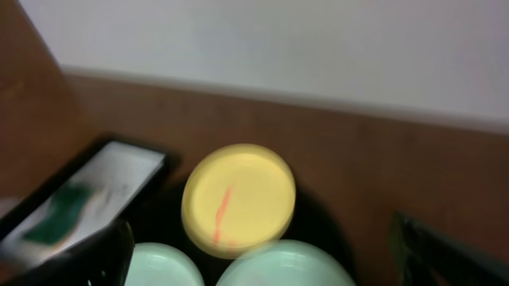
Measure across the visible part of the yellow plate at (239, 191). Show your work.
Actual span ~ 19.1 cm
Edges: (183, 222), (291, 175)
Span in the image = sqrt((291 - 183)**2 + (222 - 175)**2) = 118 px
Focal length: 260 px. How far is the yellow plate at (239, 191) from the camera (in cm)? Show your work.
Distance from the camera = focal length * actual span / span in the image = 260 * 19.1 / 118 = 42.1 cm
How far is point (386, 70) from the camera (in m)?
0.546
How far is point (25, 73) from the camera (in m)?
0.821
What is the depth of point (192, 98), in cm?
68.7
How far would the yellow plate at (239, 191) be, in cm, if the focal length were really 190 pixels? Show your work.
Distance from the camera = focal length * actual span / span in the image = 190 * 19.1 / 118 = 30.8 cm
